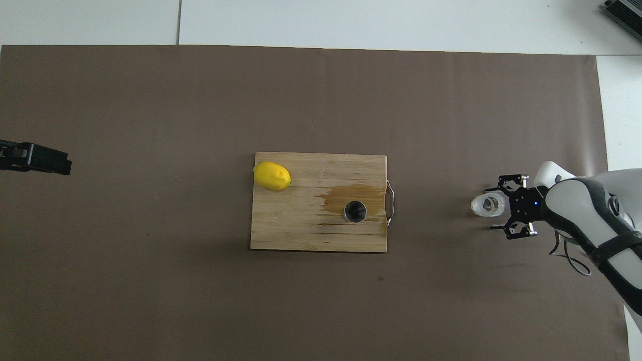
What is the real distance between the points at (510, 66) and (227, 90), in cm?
76.6
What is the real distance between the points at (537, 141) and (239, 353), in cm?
91.9
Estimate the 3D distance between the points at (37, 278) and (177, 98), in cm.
55.0
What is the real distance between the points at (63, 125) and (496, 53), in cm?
116.3
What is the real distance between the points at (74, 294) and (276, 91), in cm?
70.1
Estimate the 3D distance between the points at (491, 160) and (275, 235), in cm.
58.7
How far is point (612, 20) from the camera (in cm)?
95.1
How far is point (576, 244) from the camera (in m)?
0.586
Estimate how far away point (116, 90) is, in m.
0.907
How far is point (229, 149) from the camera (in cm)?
88.8
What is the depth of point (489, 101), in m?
0.920
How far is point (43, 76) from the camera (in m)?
0.925
